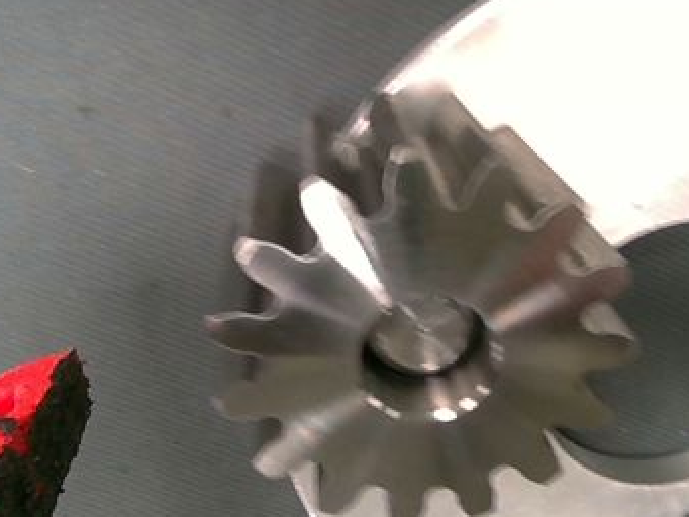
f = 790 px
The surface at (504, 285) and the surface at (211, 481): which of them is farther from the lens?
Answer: The surface at (211, 481).
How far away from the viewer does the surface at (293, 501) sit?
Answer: Roughly 0.150 m.
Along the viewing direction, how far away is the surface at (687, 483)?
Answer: Roughly 0.150 m.
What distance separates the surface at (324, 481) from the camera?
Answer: Roughly 0.105 m.
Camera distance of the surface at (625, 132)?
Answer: Roughly 0.121 m.
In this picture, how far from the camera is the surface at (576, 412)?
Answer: Roughly 0.102 m.
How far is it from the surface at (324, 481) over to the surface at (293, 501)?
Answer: Roughly 0.048 m.
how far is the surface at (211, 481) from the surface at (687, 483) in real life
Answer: Roughly 0.090 m.
